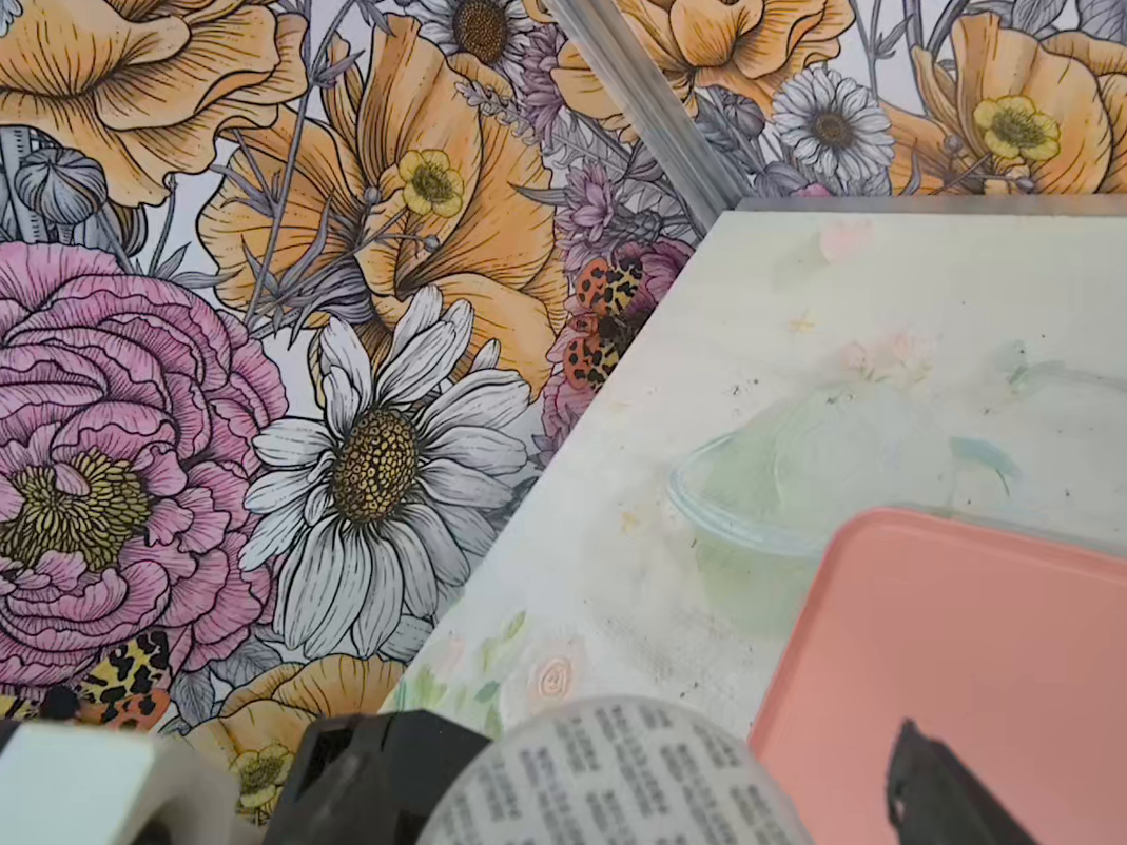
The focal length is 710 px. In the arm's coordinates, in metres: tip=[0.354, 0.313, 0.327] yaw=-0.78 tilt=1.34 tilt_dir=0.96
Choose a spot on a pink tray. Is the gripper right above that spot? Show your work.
Pink tray: pixel (1088, 668)
Spot straight below the gripper: (649, 769)
Gap right in the image ~ 0.036 m
Gap up in the image ~ 0.129 m
Image right, in the arm's axes = (cos(yaw), sin(yaw)) = (cos(-0.78), sin(-0.78)) = (0.711, -0.703)
Image up, in the arm's axes = (-sin(yaw), cos(yaw)) = (0.703, 0.711)
Move = gap right * image right + gap up * image up = 0.036 * (0.711, -0.703) + 0.129 * (0.703, 0.711) = (0.116, 0.066) m
Goal = tip + move = (0.354, 0.313) + (0.116, 0.066) = (0.470, 0.379) m
Distance to move = sqrt(0.116**2 + 0.066**2) = 0.133 m
Lined up (within 0.02 m)? 0.133 >= 0.02, so no
